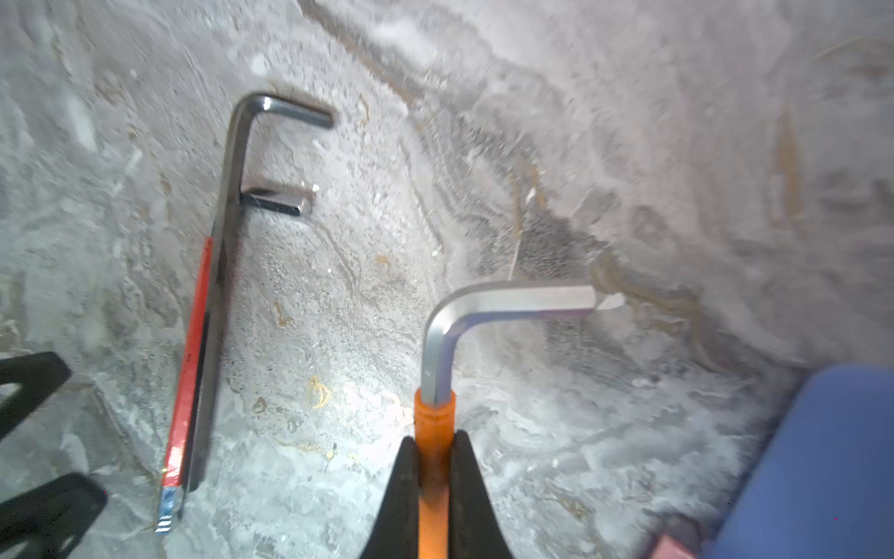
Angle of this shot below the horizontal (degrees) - 87°
